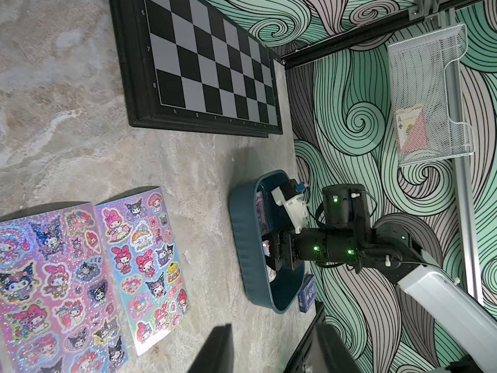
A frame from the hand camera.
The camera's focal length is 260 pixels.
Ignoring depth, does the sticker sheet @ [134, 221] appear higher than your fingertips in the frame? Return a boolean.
True.
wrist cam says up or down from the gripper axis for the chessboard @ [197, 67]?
Up.
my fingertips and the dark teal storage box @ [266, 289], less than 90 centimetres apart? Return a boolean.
True
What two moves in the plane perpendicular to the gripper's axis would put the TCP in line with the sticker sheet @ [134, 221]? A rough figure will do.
Left 17 centimetres and down 9 centimetres.
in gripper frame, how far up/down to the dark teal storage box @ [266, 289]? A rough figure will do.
Down 26 centimetres.
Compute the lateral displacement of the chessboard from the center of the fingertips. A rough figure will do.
Left 11 centimetres.
